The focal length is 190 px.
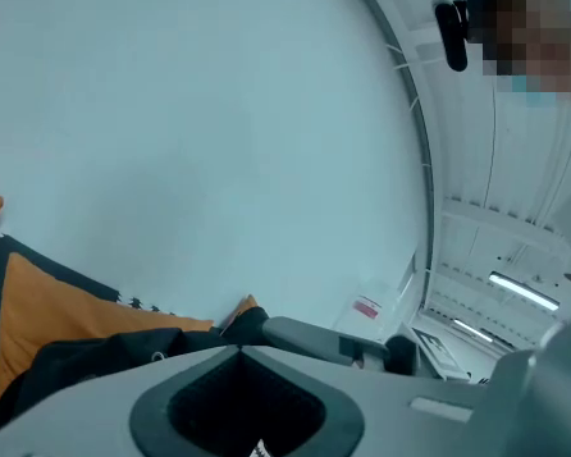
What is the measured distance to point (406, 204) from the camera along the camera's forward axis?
5.929 feet

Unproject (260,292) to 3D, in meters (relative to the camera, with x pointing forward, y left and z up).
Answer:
(0.767, 0.098, -0.265)

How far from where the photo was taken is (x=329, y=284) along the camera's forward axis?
3.708ft

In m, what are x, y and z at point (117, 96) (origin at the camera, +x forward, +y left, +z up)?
(0.325, 0.389, 0.353)

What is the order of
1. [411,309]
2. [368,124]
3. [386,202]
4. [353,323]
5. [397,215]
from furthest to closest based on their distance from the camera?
[411,309], [397,215], [386,202], [353,323], [368,124]

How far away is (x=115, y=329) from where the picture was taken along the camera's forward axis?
0.865 feet

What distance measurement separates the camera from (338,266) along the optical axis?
3.776 feet

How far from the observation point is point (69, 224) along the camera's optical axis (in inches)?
11.58

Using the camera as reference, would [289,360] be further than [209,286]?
No

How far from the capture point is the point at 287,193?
76.3cm

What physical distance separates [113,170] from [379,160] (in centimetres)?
140.1

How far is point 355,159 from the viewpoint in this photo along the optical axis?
3.451 ft

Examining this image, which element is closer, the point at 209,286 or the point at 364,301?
the point at 209,286

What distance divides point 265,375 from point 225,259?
58.8cm

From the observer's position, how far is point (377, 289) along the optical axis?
1321 millimetres

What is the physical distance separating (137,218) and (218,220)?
24.2 cm

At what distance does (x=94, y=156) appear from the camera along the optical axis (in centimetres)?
31.8

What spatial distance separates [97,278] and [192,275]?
28.6cm

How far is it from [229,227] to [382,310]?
1.17m

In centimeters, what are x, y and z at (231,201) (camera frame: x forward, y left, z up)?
(60.5, 17.1, 8.9)

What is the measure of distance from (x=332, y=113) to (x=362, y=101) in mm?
338

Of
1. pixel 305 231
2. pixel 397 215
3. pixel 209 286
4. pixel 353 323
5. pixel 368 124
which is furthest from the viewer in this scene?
pixel 397 215
